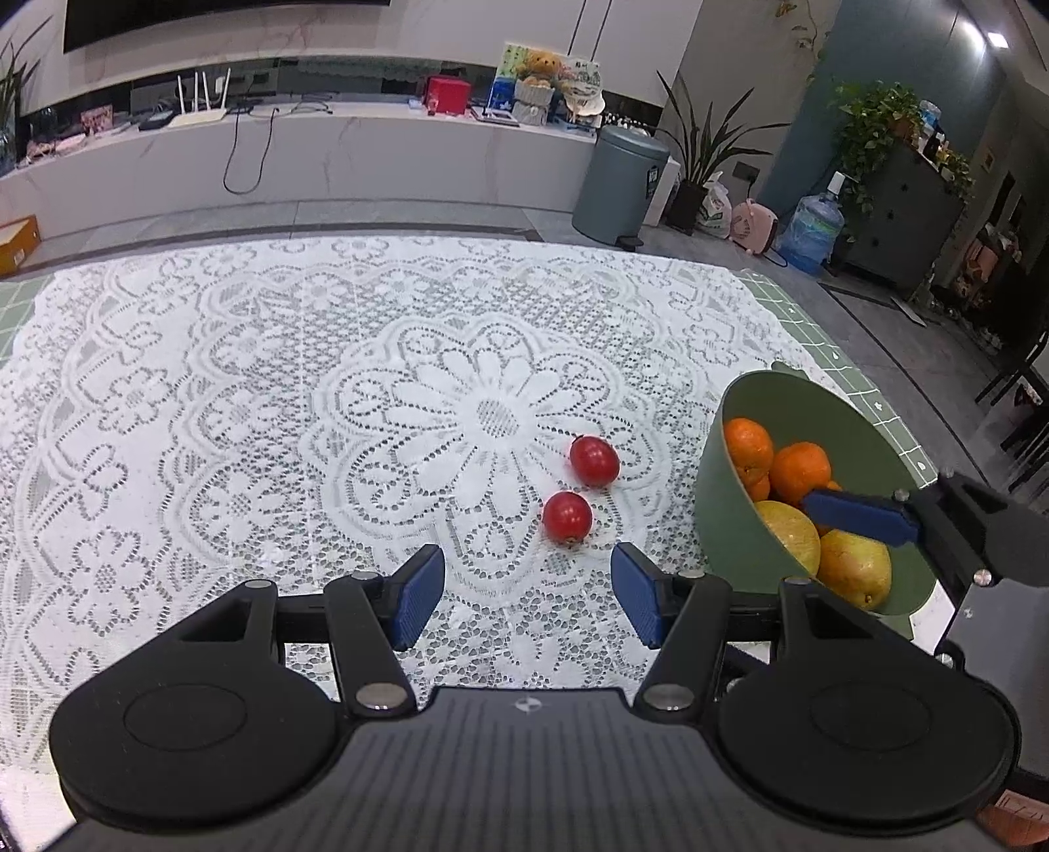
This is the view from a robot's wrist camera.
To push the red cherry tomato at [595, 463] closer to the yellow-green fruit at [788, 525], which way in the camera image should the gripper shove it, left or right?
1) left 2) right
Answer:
2)
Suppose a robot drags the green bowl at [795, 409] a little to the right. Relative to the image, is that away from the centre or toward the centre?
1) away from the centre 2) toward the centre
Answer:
1)
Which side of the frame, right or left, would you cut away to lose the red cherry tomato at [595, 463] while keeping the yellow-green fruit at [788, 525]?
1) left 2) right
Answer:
1)
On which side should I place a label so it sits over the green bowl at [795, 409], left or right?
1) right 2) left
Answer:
1)
